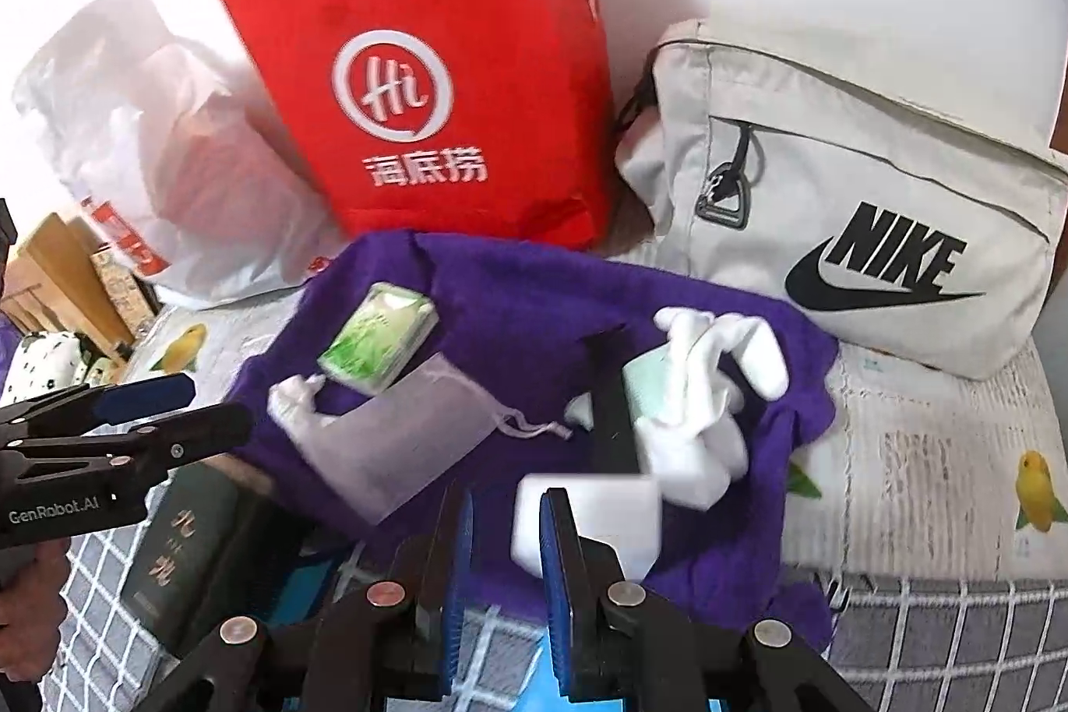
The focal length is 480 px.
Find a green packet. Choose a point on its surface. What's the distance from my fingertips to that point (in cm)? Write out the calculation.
Where the fingertips would meet: at (508, 511), depth ≈ 12.9 cm
Green packet: at (393, 318), depth ≈ 30.9 cm
Ahead = object depth - fingertip depth = 30.9 - 12.9 = 18.0 cm
Right of the fingertips ≈ -7.5 cm
Down from the fingertips ≈ -7.7 cm
Total distance = √(ahead² + right² + down²) = √(18.0² + (-7.5)² + (-7.7)²) = 21.0 cm
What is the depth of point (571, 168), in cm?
28.1
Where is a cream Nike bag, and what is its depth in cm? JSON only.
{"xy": [808, 167], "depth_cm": 20.8}
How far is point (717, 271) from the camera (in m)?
0.27
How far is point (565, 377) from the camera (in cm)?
29.1
